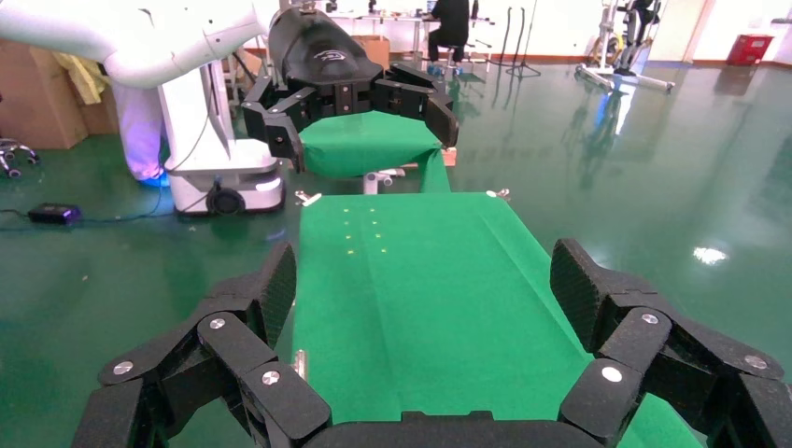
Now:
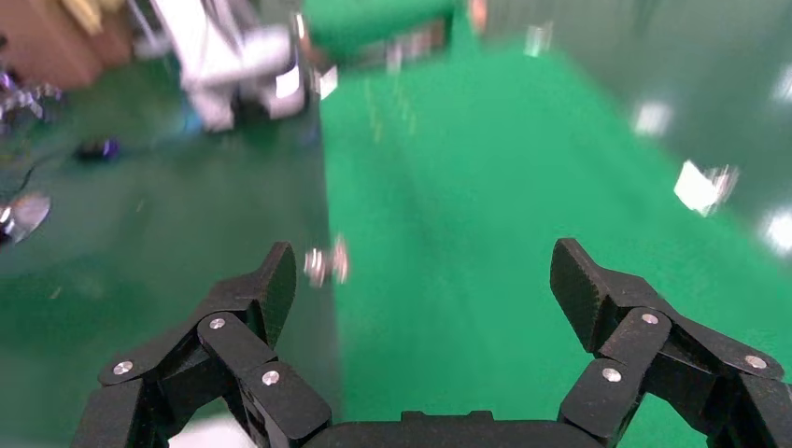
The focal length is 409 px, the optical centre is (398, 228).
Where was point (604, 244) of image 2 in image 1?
[538, 384]
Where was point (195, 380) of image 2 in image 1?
on the gripper
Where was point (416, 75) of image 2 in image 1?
[389, 200]
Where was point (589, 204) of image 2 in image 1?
[528, 346]
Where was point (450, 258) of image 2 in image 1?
[401, 380]
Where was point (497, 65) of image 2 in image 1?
[459, 209]
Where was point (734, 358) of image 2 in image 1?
on the gripper
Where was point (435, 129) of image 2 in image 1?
[401, 256]
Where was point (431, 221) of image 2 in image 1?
[387, 342]
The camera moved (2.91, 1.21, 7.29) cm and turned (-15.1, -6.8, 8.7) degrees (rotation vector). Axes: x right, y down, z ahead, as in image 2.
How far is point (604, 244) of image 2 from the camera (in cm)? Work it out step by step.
In image 1: (538, 384)
Lens distortion: small
Without the rotation = (538, 384) rotated by (15.1, 6.8, -8.7) degrees = (599, 248)
Shift in x = 599 - 604 = -5 px, too small to triangulate
Depth ≈ 56.5 cm
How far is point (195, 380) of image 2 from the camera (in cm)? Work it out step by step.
In image 1: it moves with the camera, so can't triangulate
Depth ≈ 9.5 cm
